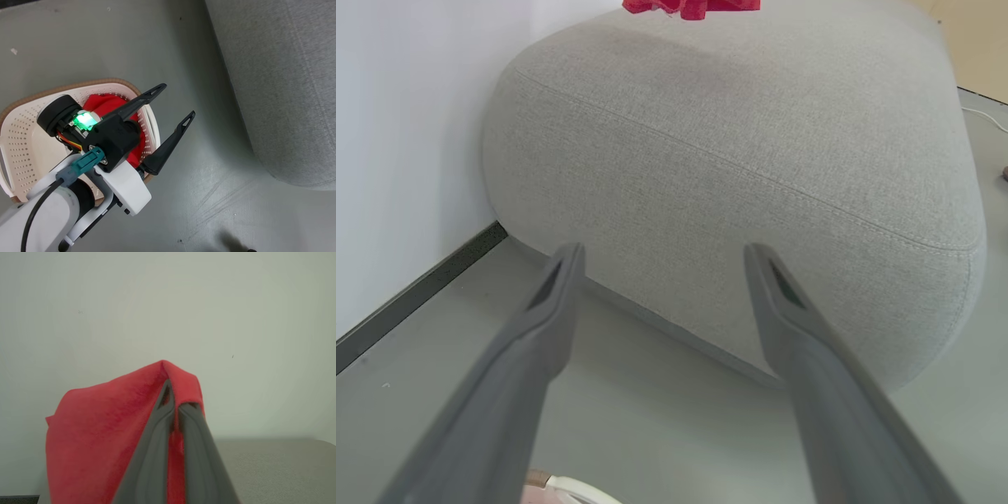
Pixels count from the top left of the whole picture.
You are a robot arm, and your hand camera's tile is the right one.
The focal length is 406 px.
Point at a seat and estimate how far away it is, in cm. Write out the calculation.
Location: (739, 126)
Opposite edges: (541, 40), (984, 271)
Size in the image = √((984 − 541)² + (271 − 40)²) = 500 px
Real size ≈ 51.8 cm
Depth = focal length × real size ÷ size in the image = 406 × 51.8 ÷ 500 = 42.1 cm
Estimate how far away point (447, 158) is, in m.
0.516
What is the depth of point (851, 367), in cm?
6.8
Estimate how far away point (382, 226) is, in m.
0.474
